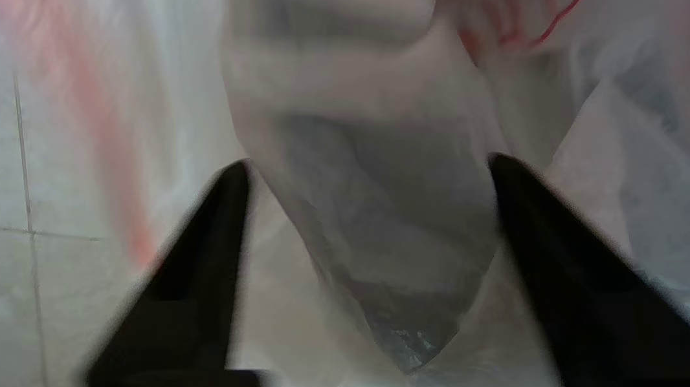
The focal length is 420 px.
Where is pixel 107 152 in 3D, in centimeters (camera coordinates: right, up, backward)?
(-19.7, 3.5, -34.4)

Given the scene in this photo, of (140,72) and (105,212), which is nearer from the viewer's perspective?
(140,72)

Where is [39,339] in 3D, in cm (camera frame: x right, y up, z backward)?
(-30.4, -14.6, -41.0)

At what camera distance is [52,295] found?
0.392 m

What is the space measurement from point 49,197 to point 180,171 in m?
0.115

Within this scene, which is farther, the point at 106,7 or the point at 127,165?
the point at 127,165

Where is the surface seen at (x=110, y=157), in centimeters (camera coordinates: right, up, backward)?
(-19.6, 3.0, -34.6)

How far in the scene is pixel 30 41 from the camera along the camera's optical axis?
11.95 inches

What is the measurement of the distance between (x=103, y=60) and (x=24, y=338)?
29.4 centimetres

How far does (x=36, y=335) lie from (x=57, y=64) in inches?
10.73

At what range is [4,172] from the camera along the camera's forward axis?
1.116ft

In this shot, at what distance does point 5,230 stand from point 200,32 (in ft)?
0.815

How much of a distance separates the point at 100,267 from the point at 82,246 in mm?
25

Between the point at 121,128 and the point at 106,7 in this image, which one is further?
the point at 121,128

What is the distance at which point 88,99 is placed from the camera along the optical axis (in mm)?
325

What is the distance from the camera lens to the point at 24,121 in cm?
32.6

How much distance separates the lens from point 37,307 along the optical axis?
39.5cm

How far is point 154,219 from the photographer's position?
0.373 m

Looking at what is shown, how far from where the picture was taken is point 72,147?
0.339m

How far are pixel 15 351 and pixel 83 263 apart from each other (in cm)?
13.3

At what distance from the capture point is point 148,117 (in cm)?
33.7
